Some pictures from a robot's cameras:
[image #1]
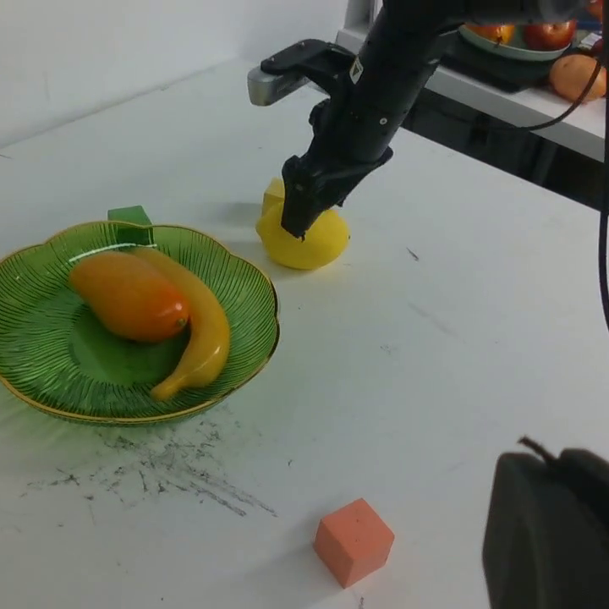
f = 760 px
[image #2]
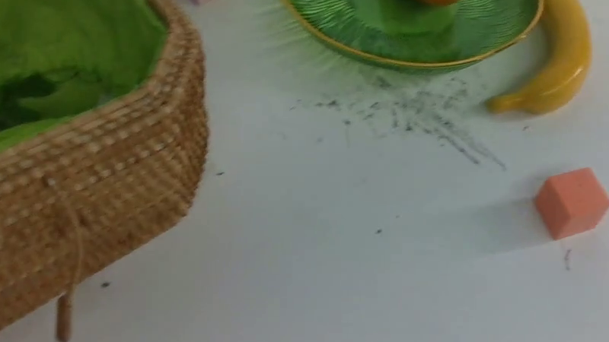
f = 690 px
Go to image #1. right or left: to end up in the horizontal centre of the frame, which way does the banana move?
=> Right.
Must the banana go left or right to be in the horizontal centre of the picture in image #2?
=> Left.
